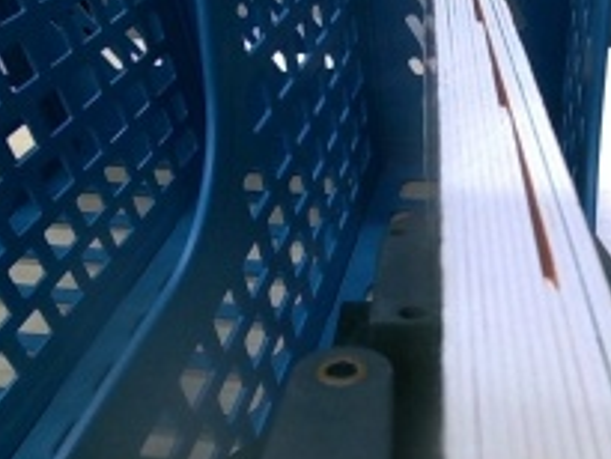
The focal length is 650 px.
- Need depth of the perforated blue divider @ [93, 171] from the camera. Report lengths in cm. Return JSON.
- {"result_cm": 25}
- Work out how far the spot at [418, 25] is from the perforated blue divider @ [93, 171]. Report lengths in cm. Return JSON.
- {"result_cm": 14}
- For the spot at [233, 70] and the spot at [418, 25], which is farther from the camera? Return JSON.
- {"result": "spot at [418, 25]"}
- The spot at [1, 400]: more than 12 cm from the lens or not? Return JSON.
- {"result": true}
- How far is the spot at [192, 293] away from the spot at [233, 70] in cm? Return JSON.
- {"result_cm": 6}
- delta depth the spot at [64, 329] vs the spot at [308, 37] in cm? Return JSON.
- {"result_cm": 3}
